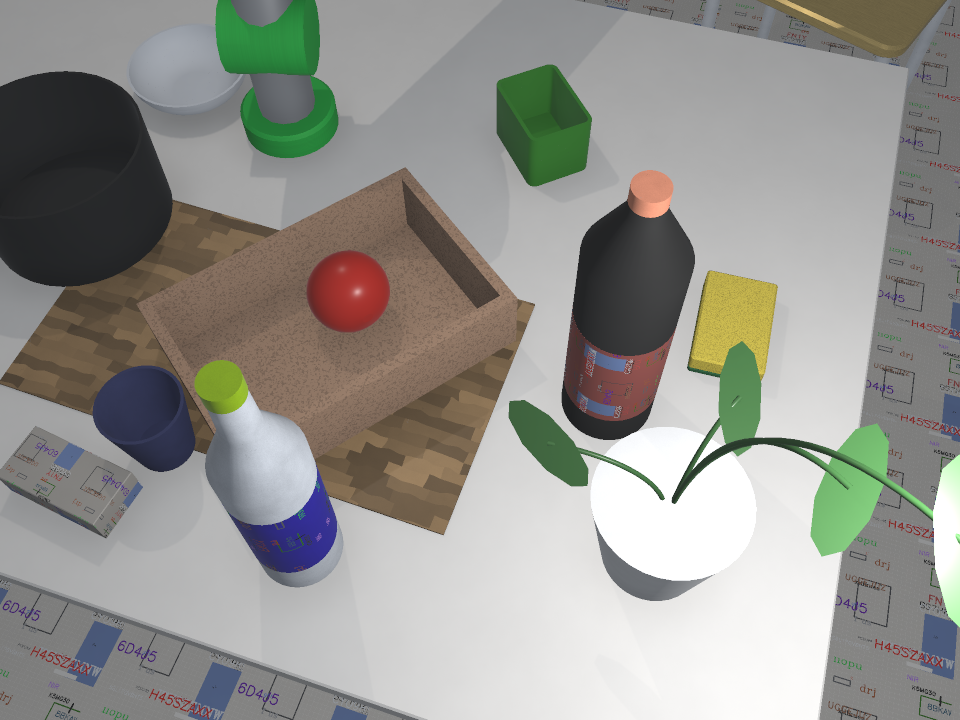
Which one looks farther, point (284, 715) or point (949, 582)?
point (284, 715)

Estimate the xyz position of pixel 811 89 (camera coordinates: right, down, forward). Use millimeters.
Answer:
(398, -325, 1144)

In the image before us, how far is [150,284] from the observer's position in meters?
1.005

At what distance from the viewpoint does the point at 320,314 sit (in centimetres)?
92.0

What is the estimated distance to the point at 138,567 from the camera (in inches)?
33.44

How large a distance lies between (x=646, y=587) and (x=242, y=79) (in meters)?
0.742

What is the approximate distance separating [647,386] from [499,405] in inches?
6.33

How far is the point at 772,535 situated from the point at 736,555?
5.78 inches

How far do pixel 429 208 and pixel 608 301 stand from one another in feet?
0.982

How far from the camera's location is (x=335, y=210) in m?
0.957

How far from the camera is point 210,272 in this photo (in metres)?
0.919

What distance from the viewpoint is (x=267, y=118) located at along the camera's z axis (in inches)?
42.51

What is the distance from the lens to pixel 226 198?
1068 mm

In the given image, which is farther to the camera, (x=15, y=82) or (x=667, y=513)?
(x=15, y=82)

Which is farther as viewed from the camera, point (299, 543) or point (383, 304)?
point (383, 304)

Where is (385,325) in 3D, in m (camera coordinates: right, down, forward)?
(-0.096, -0.035, 0.972)

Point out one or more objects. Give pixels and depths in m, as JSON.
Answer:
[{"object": "cup", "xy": [144, 415], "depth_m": 0.901}, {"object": "bottle", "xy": [268, 481], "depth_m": 0.669}]

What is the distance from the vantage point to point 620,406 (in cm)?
85.0
